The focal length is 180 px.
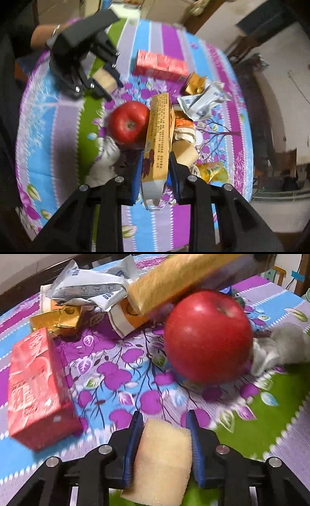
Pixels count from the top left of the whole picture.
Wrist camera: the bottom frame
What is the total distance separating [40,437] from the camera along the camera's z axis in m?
0.115

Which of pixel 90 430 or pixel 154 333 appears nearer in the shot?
pixel 90 430

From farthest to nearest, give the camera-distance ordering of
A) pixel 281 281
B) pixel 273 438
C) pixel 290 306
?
pixel 281 281 → pixel 290 306 → pixel 273 438

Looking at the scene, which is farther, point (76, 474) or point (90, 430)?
point (90, 430)

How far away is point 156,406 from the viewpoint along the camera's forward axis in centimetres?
14.5

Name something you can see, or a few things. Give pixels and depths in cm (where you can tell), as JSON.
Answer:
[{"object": "gold wrapper", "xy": [56, 320], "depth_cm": 21.4}, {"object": "silver-white wrapper", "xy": [89, 288], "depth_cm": 18.8}, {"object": "striped tablecloth", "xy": [295, 425], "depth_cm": 11.6}, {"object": "red box", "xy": [36, 384], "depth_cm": 12.6}, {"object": "pale yellow sponge block", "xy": [161, 462]}, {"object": "crumpled white tissue", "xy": [283, 349], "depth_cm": 14.2}]

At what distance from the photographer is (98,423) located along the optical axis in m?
0.139

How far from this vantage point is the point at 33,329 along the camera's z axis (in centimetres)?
22.3

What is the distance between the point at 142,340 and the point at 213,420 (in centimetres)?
11.8

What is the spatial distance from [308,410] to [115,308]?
23.4 cm

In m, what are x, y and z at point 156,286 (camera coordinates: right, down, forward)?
(0.000, -0.068, 0.117)

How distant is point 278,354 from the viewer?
0.482ft

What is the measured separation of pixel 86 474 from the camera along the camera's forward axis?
0.062m

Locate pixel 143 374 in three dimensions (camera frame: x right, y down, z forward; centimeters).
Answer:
(-1.1, -0.5, 16.7)

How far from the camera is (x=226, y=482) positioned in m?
0.056

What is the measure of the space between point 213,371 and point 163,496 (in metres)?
0.091

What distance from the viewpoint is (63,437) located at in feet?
0.429

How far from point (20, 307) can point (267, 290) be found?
0.608 m
